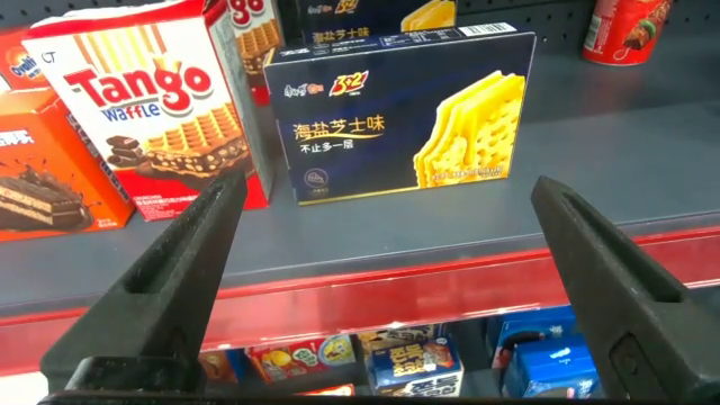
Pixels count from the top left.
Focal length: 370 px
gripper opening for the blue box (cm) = 10
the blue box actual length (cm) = 15
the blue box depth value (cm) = 22
